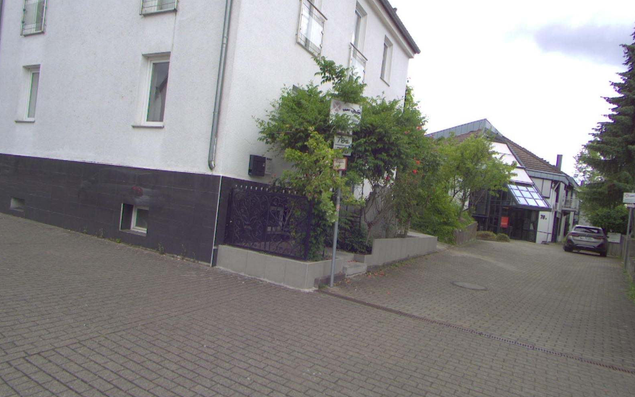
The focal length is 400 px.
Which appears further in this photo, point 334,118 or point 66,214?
point 66,214

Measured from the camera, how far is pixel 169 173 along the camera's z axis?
7.67 meters

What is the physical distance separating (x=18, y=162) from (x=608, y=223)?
102 feet

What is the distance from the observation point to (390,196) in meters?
9.01

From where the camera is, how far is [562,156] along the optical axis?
37.8 metres

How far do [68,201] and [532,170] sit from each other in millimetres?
31750

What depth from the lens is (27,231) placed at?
8.56 metres

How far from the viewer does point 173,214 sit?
7.55m

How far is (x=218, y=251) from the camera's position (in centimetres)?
705

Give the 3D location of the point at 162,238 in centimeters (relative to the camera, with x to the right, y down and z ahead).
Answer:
(-297, 74, 767)

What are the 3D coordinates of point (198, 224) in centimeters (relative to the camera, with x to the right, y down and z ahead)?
(-213, 46, 722)

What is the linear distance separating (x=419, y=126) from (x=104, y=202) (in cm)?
664

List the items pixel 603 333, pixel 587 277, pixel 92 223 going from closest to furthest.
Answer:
pixel 603 333
pixel 92 223
pixel 587 277

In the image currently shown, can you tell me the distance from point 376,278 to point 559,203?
34364mm

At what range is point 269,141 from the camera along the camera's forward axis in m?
7.44

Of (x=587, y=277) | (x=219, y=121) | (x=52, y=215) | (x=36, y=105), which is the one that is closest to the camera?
(x=219, y=121)

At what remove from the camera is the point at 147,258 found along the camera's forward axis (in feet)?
23.5

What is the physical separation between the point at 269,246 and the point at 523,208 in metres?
25.0

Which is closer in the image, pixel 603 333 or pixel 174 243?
pixel 603 333

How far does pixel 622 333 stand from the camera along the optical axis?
570 cm

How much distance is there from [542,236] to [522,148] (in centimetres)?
746

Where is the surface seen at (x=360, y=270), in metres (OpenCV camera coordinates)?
(0.84, 1.37, 7.79)

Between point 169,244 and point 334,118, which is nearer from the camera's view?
point 334,118
